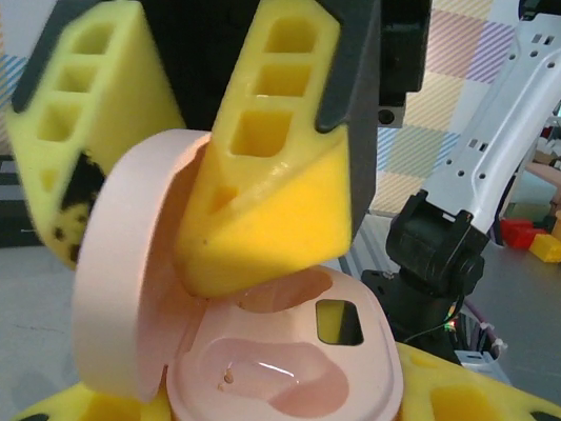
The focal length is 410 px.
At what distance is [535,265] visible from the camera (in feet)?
2.171

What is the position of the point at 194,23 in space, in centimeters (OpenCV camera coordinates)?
(-2.5, -5.5, 12.2)

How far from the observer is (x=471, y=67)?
2.157 ft

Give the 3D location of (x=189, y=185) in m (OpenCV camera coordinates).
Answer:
(-0.015, -0.004, 0.069)

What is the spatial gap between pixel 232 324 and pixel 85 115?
52mm

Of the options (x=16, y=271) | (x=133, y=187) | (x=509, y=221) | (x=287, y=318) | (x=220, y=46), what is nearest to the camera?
(x=133, y=187)

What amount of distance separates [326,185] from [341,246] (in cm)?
1.7

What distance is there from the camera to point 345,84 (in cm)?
7.2

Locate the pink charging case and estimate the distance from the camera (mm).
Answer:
(289,382), 76 mm

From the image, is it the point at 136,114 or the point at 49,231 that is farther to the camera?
the point at 136,114

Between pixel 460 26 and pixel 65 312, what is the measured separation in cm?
65.8

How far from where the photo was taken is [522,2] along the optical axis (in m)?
0.381

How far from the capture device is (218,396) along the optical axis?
69 mm

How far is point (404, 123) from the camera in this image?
2.260 feet

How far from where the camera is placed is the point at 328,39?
0.078 metres

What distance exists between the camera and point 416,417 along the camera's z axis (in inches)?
2.73

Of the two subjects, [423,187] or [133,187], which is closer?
[133,187]

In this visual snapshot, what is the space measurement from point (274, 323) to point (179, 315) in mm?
19
